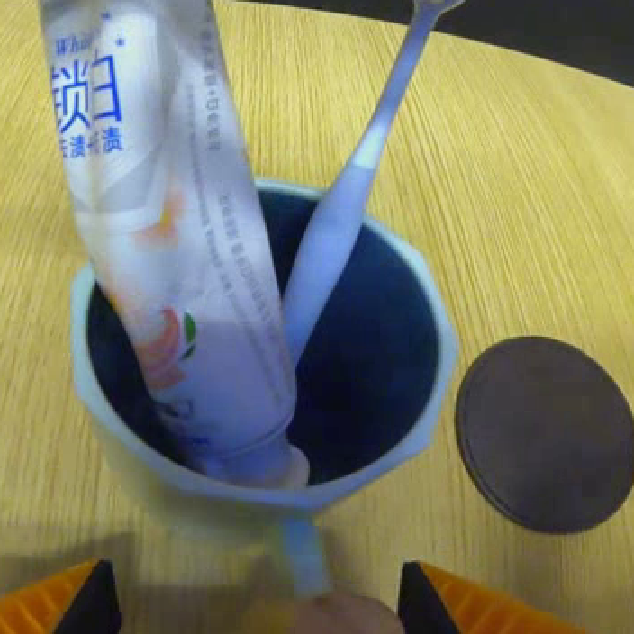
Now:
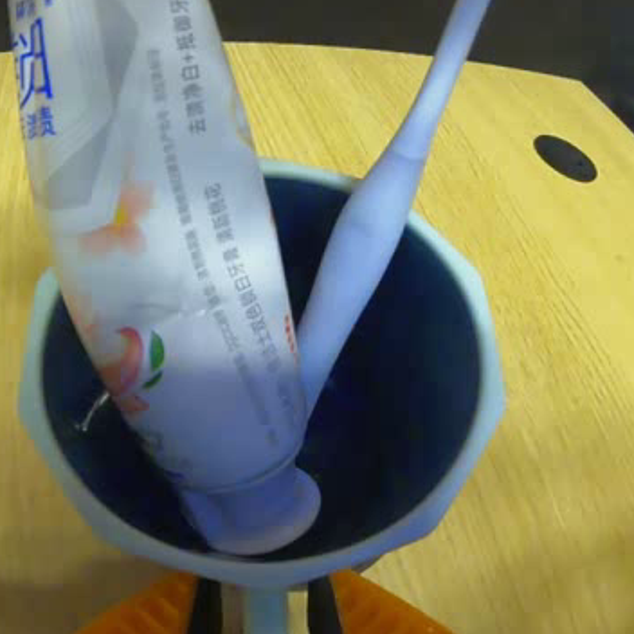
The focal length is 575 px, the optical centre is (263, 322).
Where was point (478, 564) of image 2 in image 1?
hidden
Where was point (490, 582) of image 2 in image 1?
hidden
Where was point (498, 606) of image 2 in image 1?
out of view
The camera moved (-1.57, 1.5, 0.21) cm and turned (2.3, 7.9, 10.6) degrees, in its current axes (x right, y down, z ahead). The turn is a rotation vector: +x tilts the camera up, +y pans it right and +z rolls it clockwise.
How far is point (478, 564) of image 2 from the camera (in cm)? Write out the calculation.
Match in image 1: hidden, so can't triangulate
Estimated depth: about 19.3 cm
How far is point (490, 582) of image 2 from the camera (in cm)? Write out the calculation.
Match in image 1: hidden, so can't triangulate
Estimated depth: about 18.9 cm
